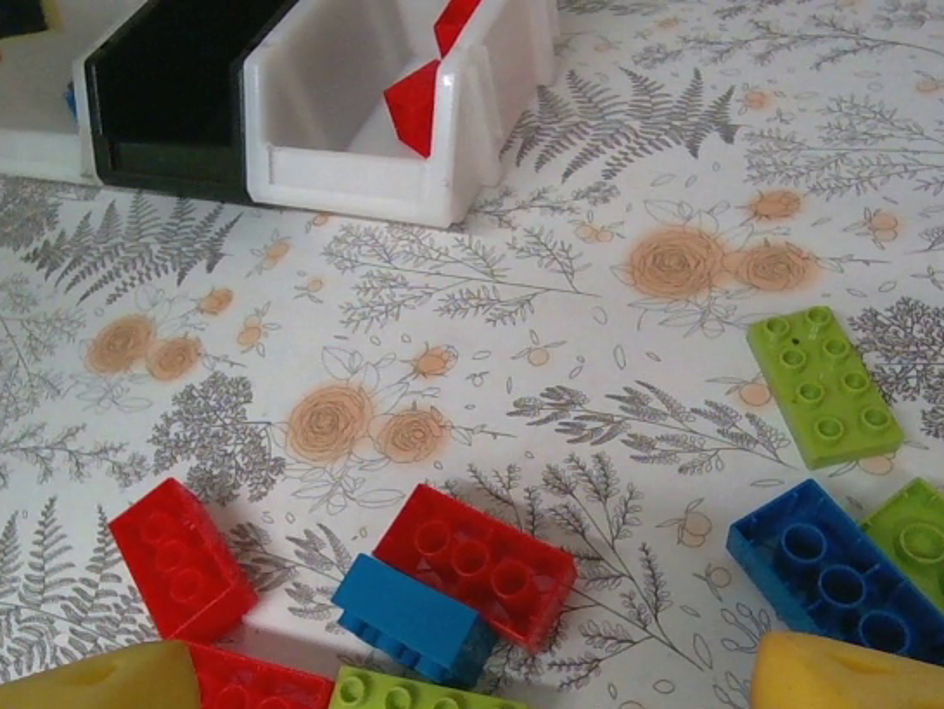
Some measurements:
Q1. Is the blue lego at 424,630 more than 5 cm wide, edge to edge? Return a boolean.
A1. False

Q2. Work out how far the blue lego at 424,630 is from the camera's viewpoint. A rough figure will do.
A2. 21 cm

